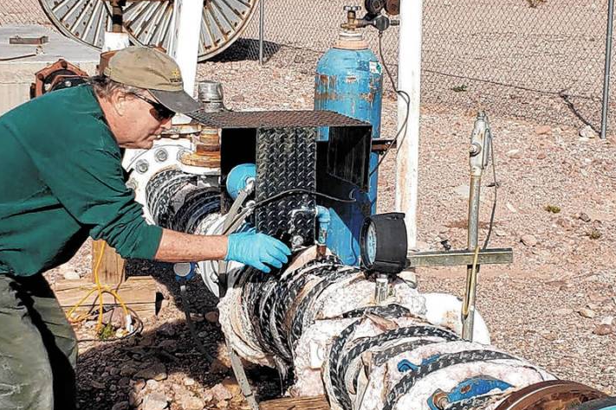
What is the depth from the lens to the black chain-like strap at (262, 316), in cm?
342.2
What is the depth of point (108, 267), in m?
5.543
